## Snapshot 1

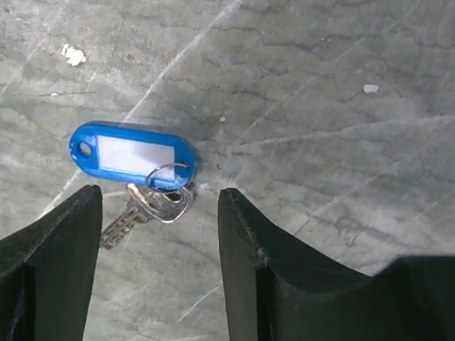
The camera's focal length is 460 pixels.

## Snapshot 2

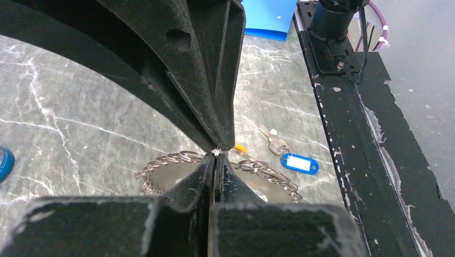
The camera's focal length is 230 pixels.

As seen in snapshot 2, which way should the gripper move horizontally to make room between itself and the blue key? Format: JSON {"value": "left"}
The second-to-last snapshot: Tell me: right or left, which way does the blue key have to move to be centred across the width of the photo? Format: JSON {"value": "right"}
